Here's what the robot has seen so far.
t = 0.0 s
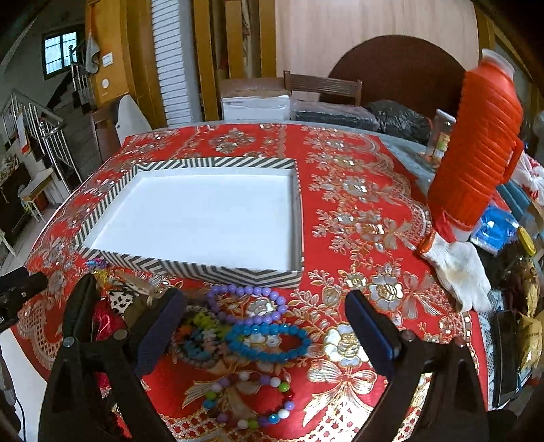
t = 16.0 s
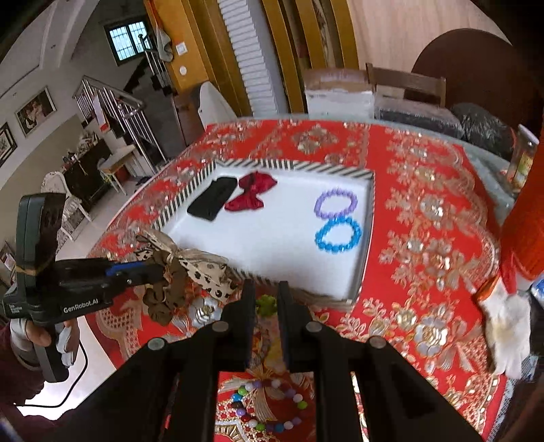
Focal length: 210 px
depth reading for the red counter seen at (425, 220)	250 millimeters
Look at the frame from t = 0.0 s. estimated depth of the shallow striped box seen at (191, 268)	203 millimeters
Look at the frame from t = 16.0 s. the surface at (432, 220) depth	247 millimeters
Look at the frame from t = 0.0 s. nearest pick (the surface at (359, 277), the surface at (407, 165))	the surface at (359, 277)
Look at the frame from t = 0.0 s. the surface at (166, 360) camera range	160 millimeters
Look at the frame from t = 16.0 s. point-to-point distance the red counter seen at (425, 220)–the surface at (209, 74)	1335 millimeters
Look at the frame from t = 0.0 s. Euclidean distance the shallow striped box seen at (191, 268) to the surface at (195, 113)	1272 millimeters
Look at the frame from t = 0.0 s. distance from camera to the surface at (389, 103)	650 millimeters
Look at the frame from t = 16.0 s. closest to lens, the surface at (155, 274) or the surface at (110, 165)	the surface at (155, 274)
